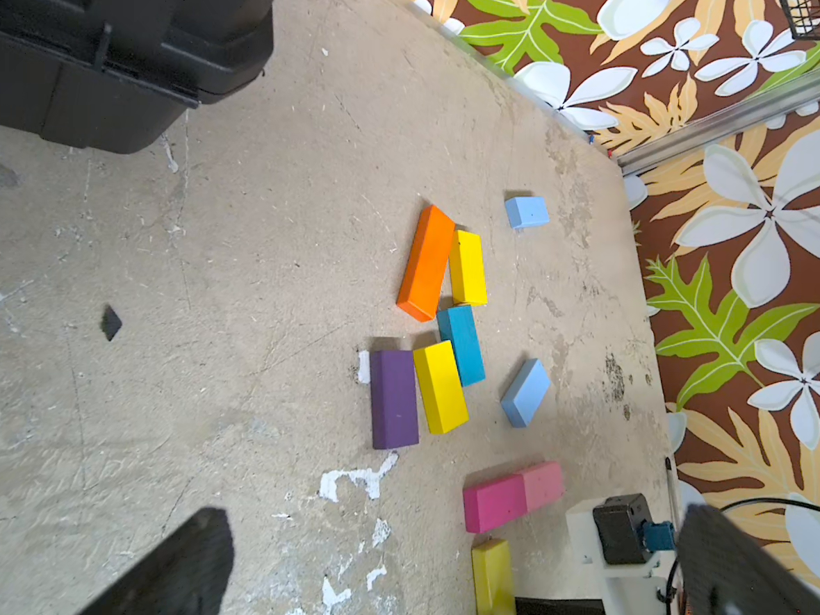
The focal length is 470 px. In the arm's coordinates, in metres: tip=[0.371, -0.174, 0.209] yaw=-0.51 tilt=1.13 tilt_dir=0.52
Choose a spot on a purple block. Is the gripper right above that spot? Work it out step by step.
Purple block: at (391, 362)
Where the gripper would land: (152, 511)
Offset right in the picture ≈ 0.121 m
Offset up in the picture ≈ 0.083 m
Picture right, in the arm's axes = (cos(yaw), sin(yaw)) = (cos(-0.51), sin(-0.51)) = (0.873, -0.488)
Picture up, in the arm's axes = (-sin(yaw), cos(yaw)) = (0.488, 0.873)
Move = offset right × picture right + offset up × picture up = 0.121 × (0.873, -0.488) + 0.083 × (0.488, 0.873) = (0.146, 0.013) m
New position = tip + move = (0.371, -0.174) + (0.146, 0.013) = (0.517, -0.161) m
Length of the move = √(0.146² + 0.013²) = 0.147 m
Lined up (within 0.02 m)? 0.147 ≥ 0.02, so no
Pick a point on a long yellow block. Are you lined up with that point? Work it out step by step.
Long yellow block: at (493, 574)
Where the gripper would land: (152, 511)
Offset right in the picture ≈ 0.230 m
Offset up in the picture ≈ -0.044 m
Picture right, in the arm's axes = (cos(yaw), sin(yaw)) = (cos(-0.51), sin(-0.51)) = (0.873, -0.488)
Picture up, in the arm's axes = (-sin(yaw), cos(yaw)) = (0.488, 0.873)
Move = offset right × picture right + offset up × picture up = 0.230 × (0.873, -0.488) + (-0.044) × (0.488, 0.873) = (0.179, -0.151) m
New position = tip + move = (0.371, -0.174) + (0.179, -0.151) = (0.550, -0.325) m
Length of the move = √(0.179² + (-0.151)²) = 0.234 m
Lined up (within 0.02 m)? 0.234 ≥ 0.02, so no
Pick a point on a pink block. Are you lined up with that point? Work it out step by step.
Pink block: at (544, 481)
Where the gripper would land: (152, 511)
Offset right in the picture ≈ 0.301 m
Offset up in the picture ≈ 0.016 m
Picture right, in the arm's axes = (cos(yaw), sin(yaw)) = (cos(-0.51), sin(-0.51)) = (0.873, -0.488)
Picture up, in the arm's axes = (-sin(yaw), cos(yaw)) = (0.488, 0.873)
Move = offset right × picture right + offset up × picture up = 0.301 × (0.873, -0.488) + 0.016 × (0.488, 0.873) = (0.271, -0.133) m
New position = tip + move = (0.371, -0.174) + (0.271, -0.133) = (0.642, -0.307) m
Length of the move = √(0.271² + (-0.133)²) = 0.302 m
Lined up (within 0.02 m)? 0.302 ≥ 0.02, so no
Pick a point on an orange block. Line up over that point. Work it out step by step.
Orange block: at (423, 279)
Where the gripper would land: (152, 511)
Offset right in the picture ≈ 0.146 m
Offset up in the picture ≈ 0.149 m
Picture right, in the arm's axes = (cos(yaw), sin(yaw)) = (cos(-0.51), sin(-0.51)) = (0.873, -0.488)
Picture up, in the arm's axes = (-sin(yaw), cos(yaw)) = (0.488, 0.873)
Move = offset right × picture right + offset up × picture up = 0.146 × (0.873, -0.488) + 0.149 × (0.488, 0.873) = (0.200, 0.059) m
New position = tip + move = (0.371, -0.174) + (0.200, 0.059) = (0.571, -0.115) m
Length of the move = √(0.200² + 0.059²) = 0.209 m
Already lined up (within 0.02 m)? 0.209 ≥ 0.02, so no
